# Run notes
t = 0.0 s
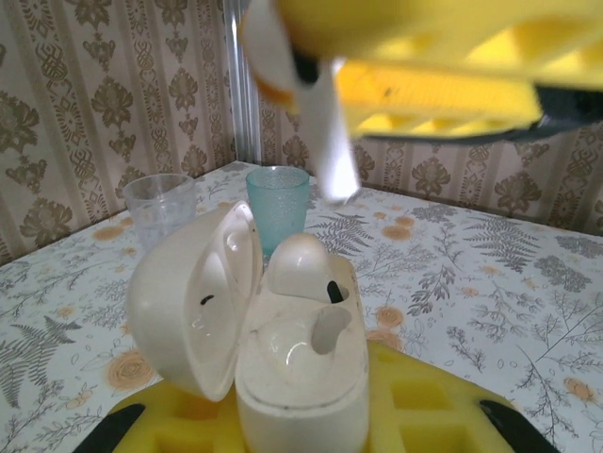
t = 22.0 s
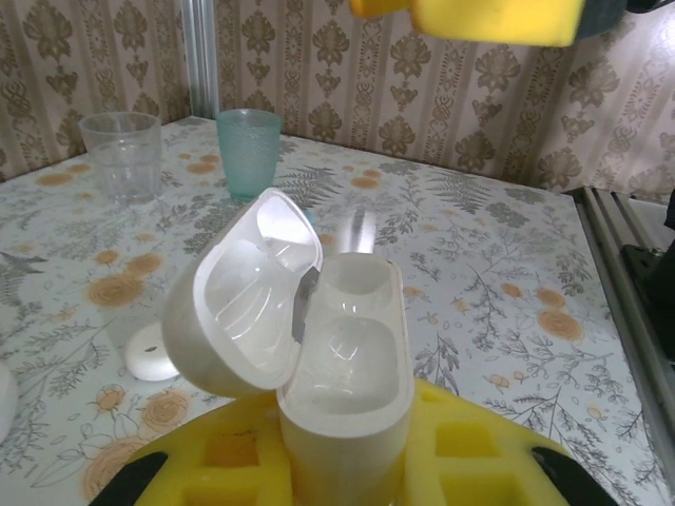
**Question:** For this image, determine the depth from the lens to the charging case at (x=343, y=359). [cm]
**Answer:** 7.0cm

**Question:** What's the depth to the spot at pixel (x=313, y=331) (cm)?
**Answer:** 7.4cm

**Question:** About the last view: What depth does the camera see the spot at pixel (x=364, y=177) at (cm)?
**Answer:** 62.4cm

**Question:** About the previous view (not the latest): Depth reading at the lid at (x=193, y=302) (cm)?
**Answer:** 5.4cm

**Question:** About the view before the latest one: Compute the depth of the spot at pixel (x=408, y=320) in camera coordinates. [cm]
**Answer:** 37.0cm

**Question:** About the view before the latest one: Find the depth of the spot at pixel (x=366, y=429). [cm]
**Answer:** 5.4cm

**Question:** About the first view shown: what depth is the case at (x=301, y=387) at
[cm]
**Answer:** 5.1cm

